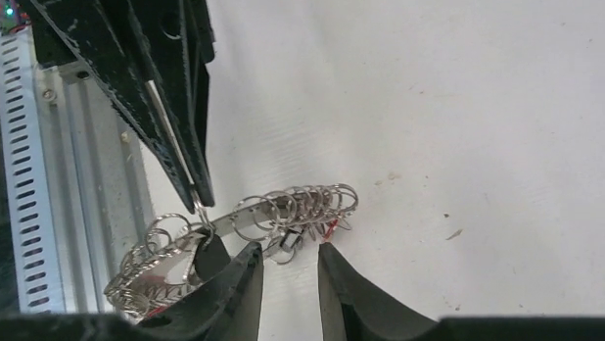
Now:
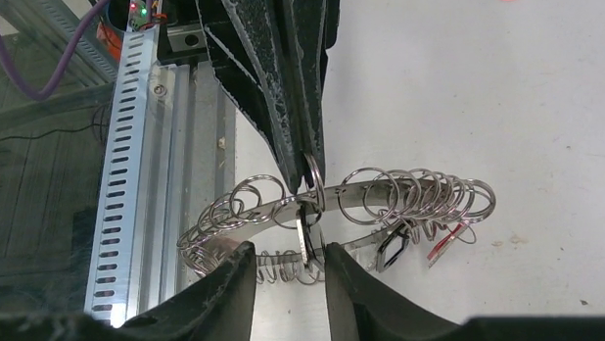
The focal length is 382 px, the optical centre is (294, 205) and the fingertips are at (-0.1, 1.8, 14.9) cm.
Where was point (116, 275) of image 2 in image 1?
[47, 282]
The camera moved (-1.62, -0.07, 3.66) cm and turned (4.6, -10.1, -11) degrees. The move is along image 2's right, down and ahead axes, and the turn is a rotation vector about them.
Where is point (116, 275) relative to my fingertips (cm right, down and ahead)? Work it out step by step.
Match in image 1: (47, 282)
Lens distortion: small
With the camera's turn undone = (47, 282) rotated by (-4.6, 10.1, 11) degrees = (119, 267)
Parallax in y = 267 - 275 = -8 px, too small to triangulate
Estimated depth ~ 31.0 cm
Right of the camera ~ -14.6 cm
Down from the camera ~ 5.7 cm
From the fingertips = (right, down, depth) - fingertips = (-14.6, 5.7, 31.0) - (-0.1, 1.8, 14.9) = (-14.5, 3.9, 16.1) cm
Between the fingers? no
